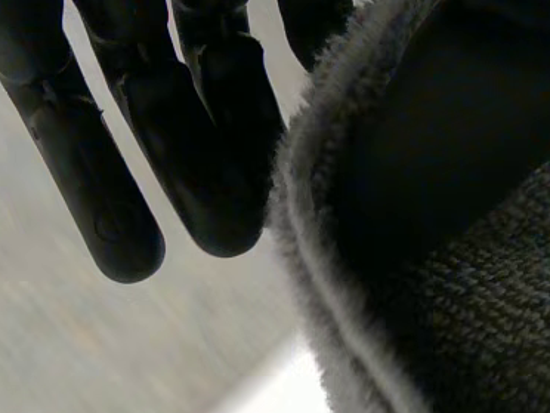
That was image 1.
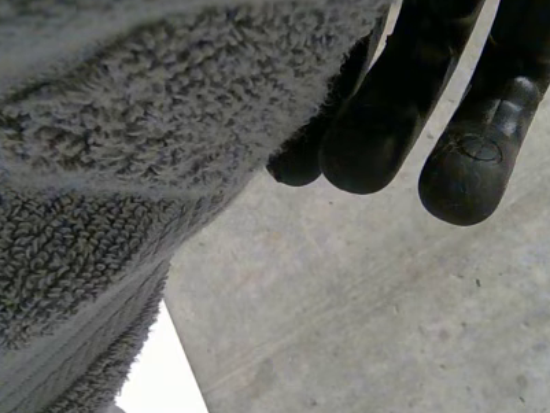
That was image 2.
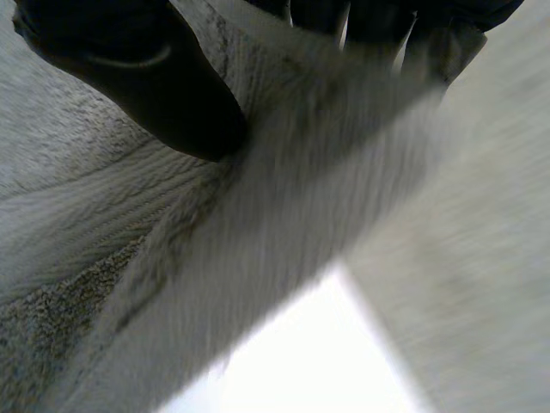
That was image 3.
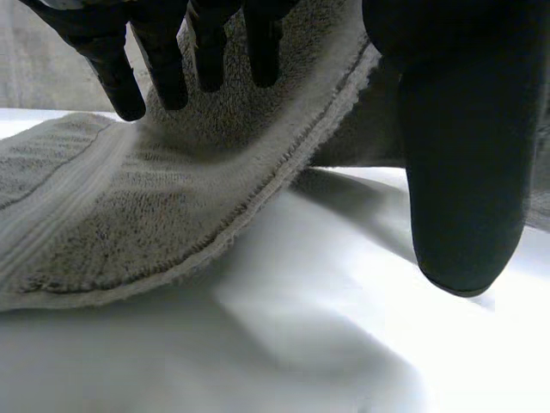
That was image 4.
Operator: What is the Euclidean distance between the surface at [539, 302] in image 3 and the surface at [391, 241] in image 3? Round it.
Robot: 22 cm
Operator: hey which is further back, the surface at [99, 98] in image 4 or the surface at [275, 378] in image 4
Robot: the surface at [99, 98] in image 4
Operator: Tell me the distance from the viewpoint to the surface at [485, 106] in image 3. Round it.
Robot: 49 cm
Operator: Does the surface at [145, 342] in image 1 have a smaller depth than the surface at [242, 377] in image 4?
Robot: no
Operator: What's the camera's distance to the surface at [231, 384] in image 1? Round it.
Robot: 57 cm
